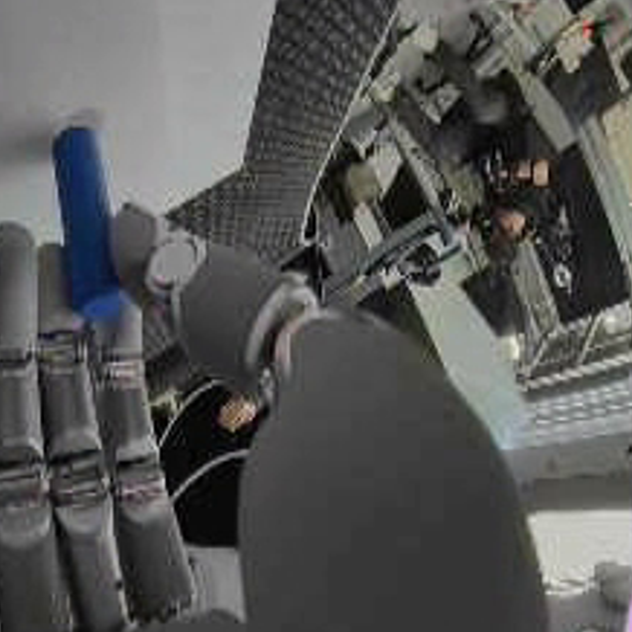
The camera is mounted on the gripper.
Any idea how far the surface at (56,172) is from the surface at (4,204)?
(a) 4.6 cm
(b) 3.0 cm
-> (b)
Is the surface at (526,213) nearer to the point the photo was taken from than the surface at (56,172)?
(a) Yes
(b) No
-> (b)
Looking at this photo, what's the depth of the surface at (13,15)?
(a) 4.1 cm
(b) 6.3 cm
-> (b)
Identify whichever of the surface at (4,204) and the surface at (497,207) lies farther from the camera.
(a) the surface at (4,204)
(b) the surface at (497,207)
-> (b)
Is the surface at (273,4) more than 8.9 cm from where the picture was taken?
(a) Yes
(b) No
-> (a)
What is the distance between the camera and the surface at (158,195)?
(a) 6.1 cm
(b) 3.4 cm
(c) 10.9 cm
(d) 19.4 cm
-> (d)
